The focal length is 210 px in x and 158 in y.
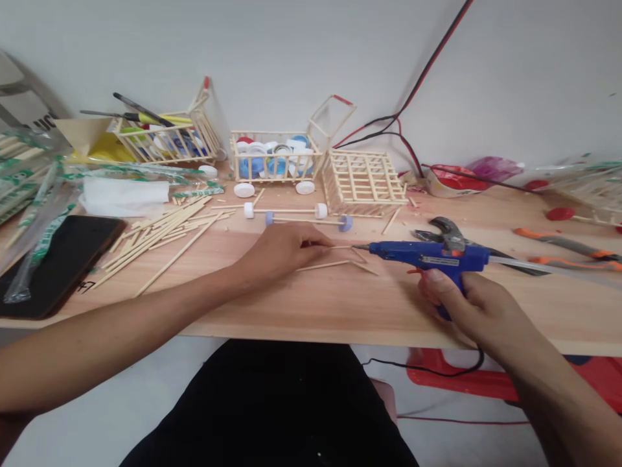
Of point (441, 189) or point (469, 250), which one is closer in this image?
point (469, 250)

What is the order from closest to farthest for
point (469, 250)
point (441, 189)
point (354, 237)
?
1. point (469, 250)
2. point (354, 237)
3. point (441, 189)

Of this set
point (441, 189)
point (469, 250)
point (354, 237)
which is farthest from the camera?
point (441, 189)

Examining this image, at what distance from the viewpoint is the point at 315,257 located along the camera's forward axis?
25.9cm

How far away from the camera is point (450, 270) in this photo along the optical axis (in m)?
0.221

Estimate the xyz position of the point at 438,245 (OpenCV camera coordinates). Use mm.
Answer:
(126, 16, 226)

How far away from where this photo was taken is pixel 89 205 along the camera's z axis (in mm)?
250

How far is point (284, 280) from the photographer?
0.836 ft

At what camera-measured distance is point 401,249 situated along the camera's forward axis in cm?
23.4

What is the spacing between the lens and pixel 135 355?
0.510 feet

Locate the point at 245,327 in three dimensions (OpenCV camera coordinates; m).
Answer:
(-0.069, 0.129, 0.206)

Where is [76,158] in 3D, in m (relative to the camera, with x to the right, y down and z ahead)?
(-0.335, -0.142, 0.252)

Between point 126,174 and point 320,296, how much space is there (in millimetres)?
366

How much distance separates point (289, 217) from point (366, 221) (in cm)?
12.7

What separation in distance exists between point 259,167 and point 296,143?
8.0 cm

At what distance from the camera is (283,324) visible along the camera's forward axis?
21.6 centimetres

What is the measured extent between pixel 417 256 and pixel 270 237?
155mm

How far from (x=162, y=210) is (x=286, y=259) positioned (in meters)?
0.230

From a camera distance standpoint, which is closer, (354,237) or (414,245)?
(414,245)

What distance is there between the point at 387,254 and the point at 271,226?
0.139m

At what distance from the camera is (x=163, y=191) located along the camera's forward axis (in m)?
0.287

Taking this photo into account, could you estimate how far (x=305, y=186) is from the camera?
35.1 cm

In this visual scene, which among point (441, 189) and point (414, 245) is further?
point (441, 189)
